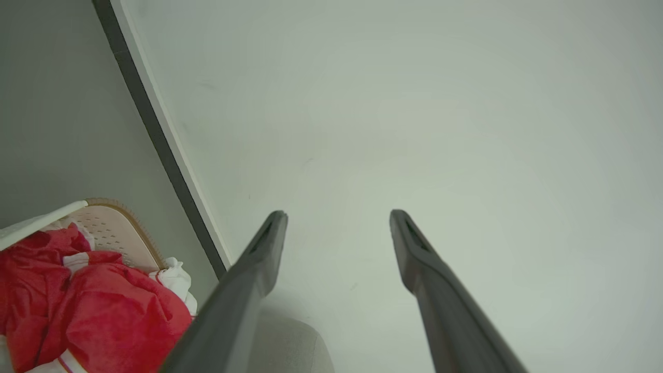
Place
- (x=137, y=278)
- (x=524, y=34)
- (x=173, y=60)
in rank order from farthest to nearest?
(x=173, y=60)
(x=524, y=34)
(x=137, y=278)

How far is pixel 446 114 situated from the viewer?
1.802ft

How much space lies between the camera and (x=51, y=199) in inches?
15.48

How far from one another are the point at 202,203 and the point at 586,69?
92.8 centimetres

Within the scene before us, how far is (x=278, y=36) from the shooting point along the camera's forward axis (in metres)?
0.502

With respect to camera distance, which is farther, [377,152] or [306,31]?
[377,152]

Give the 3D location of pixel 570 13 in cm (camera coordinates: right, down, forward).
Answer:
(44.9, -34.7, 44.3)

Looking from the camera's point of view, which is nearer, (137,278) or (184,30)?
(137,278)

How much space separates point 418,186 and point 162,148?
2.112ft

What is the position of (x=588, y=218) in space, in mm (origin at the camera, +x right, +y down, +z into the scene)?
(657, 55, 619)

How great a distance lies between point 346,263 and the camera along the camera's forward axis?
75.9 cm

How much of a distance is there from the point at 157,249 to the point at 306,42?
1.566ft

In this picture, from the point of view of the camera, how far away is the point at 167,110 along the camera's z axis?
58.2 centimetres

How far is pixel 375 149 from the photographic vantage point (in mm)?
596

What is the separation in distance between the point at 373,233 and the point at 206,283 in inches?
20.62

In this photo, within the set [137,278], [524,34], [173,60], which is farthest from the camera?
[173,60]

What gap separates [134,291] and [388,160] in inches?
21.35

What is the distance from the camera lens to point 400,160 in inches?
23.73

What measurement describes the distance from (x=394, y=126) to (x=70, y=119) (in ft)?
2.064

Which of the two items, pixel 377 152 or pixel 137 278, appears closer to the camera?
pixel 137 278

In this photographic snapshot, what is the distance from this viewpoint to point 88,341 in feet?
1.012

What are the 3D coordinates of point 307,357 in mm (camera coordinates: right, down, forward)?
(-61, 409, 637)

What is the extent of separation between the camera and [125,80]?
54.8cm
